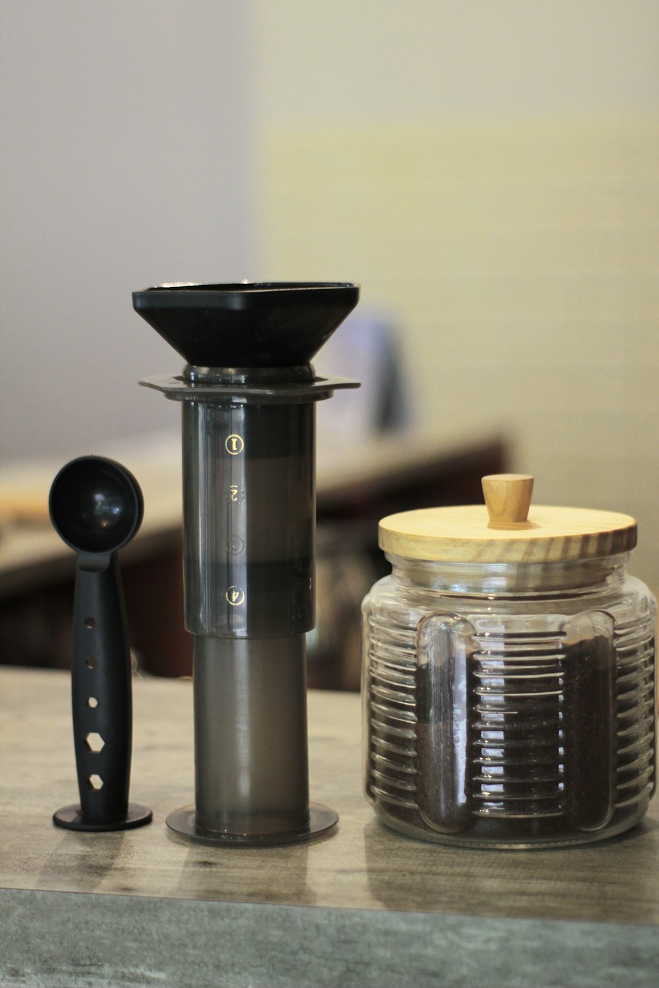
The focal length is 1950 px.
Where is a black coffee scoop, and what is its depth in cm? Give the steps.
Location: (100, 637)
Edge pixels: (94, 456), (103, 830)
Size in the image = sqrt((103 - 94)**2 + (830 - 456)**2) = 374 px
True size ~ 18.2 cm
Depth = focal length * true size / size in the image = 1950 * 18.2 / 374 = 94.9 cm
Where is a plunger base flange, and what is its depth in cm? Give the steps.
Location: (246, 841)
Edge pixels: (171, 829), (335, 825)
Size in the image = sqrt((335 - 171)**2 + (829 - 825)**2) = 164 px
True size ~ 7.9 cm
Depth = focal length * true size / size in the image = 1950 * 7.9 / 164 = 93.9 cm
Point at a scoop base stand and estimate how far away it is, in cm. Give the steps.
Location: (93, 825)
Edge pixels: (53, 820), (152, 817)
Size in the image = sqrt((152 - 53)**2 + (820 - 817)**2) = 99 px
True size ~ 4.9 cm
Depth = focal length * true size / size in the image = 1950 * 4.9 / 99 = 96.5 cm
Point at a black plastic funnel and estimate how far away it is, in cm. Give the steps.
Location: (247, 321)
Edge pixels: (142, 317), (354, 307)
Size in the image = sqrt((354 - 142)**2 + (317 - 307)**2) = 212 px
True size ~ 9.7 cm
Depth = focal length * true size / size in the image = 1950 * 9.7 / 212 = 89.2 cm
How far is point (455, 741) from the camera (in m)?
0.890
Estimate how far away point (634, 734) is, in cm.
91.1
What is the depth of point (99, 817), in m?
0.956
